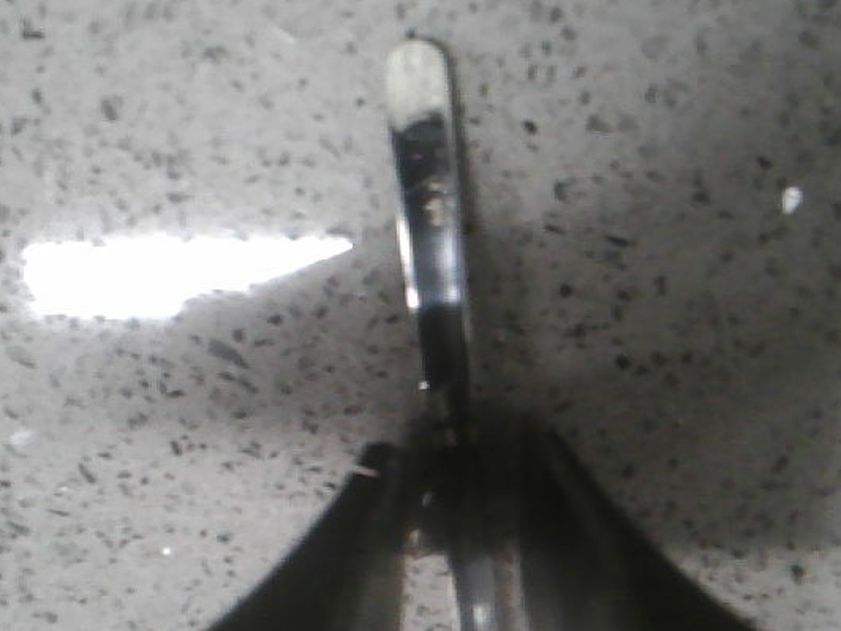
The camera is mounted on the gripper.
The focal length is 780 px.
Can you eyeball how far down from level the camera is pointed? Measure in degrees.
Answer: 70 deg
